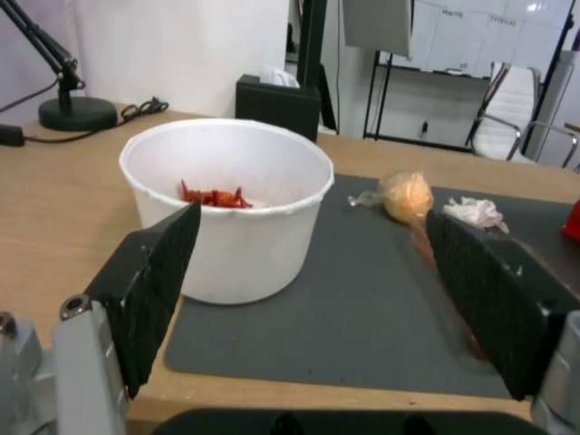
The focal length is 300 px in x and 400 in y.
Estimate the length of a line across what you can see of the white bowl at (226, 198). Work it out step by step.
True size ~ 21.9 cm
Edges: (226, 119), (226, 303)
Apparent size = 303 - 119 = 184 px
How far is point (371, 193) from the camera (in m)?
0.532
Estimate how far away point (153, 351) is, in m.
0.089
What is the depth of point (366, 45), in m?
1.968
